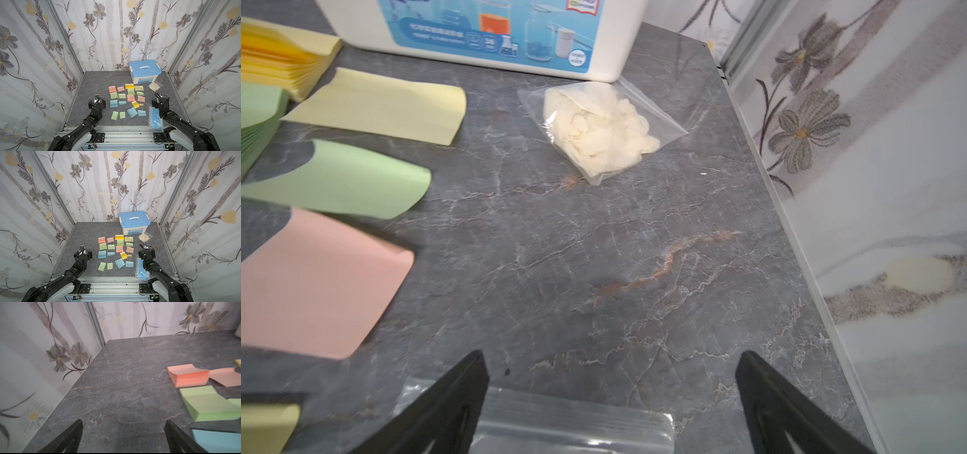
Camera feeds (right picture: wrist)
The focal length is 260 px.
By how much should the gripper move forward to bring its tips level with the yellow page near (378, 106) in mm? Around 176 millimeters.
fingers to the pink page near (316, 282) how far
I need it in mm. Around 187 millimeters.
Does pointing the jaws straight at the yellow page near (378, 106) require an upward or a downward shift in the gripper camera image? Up.
How far ahead of your fingertips is the green page near (339, 181), counting only the way the gripper faces in mm? Around 111 millimeters.
What lateral offset do the fingertips have to make up to be aligned with the yellow page near (378, 106) in mm? Left 205 millimeters.
Is the gripper currently to the right of the green page near (339, 181), so that it must move left? Yes.
Relative to the claw's center line in the wrist camera, how far up or down is the green page near (339, 181) in mm? Up 30 millimeters.
